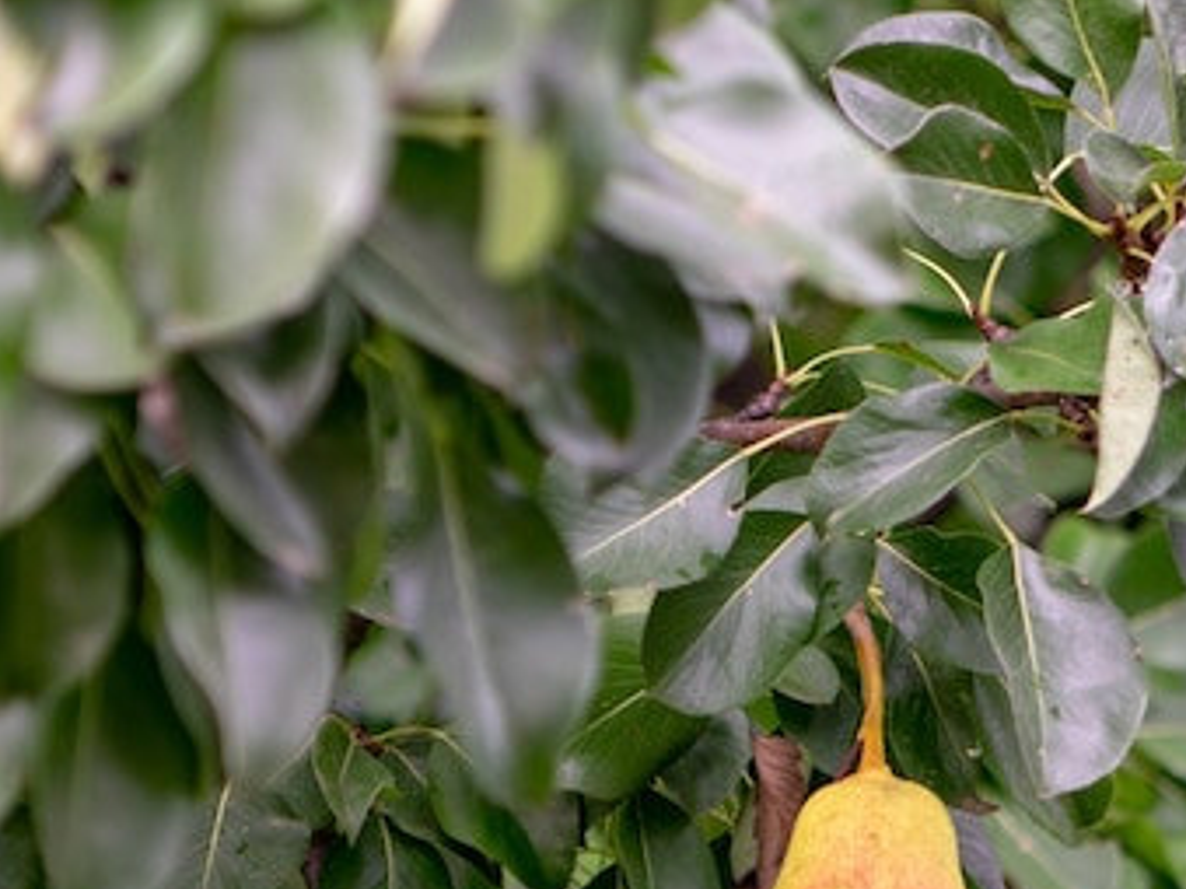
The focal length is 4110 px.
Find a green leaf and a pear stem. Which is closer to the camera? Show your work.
Green leaf: at (491, 614), depth ≈ 78.4 cm
Pear stem: at (869, 687), depth ≈ 104.7 cm
Compare the depths: 78.4 < 104.7
Closer: green leaf
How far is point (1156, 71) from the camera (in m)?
1.039
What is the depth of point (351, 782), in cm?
104.6
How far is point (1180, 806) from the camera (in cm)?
139.5
